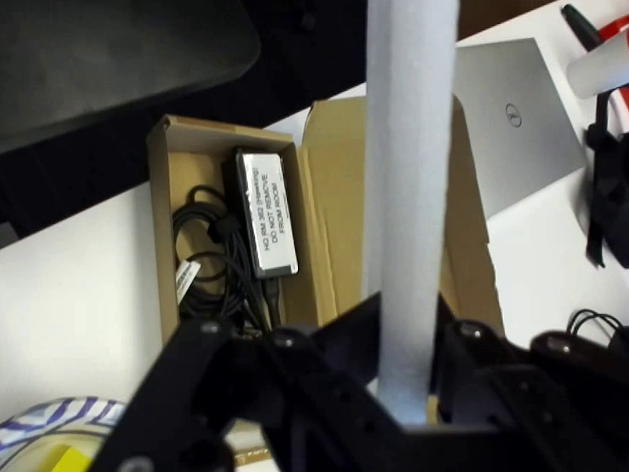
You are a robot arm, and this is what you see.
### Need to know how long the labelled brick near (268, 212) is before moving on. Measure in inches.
I make the labelled brick near (268, 212) about 4.2 inches.

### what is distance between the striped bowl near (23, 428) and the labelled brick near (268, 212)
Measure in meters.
Somewhere around 0.236 meters.

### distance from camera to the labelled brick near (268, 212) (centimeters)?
Estimated at 44.6 centimeters.

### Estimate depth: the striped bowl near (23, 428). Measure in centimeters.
Close to 31.0 centimeters.

